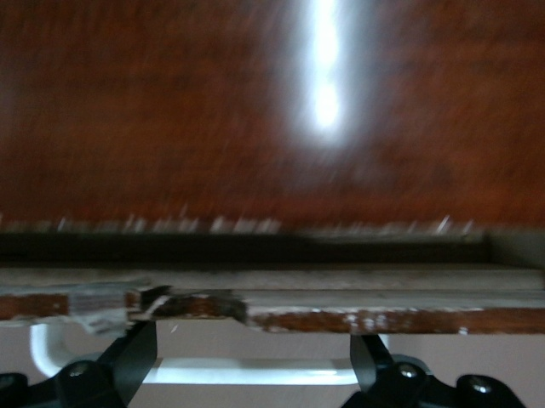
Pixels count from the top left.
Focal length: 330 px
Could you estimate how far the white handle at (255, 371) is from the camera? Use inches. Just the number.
8.3
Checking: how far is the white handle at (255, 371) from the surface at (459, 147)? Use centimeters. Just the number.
18.1
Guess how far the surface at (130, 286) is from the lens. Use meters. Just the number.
0.097
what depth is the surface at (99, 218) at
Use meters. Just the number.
0.099
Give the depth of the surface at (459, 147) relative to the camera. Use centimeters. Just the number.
10.0
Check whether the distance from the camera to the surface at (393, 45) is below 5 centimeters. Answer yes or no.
no
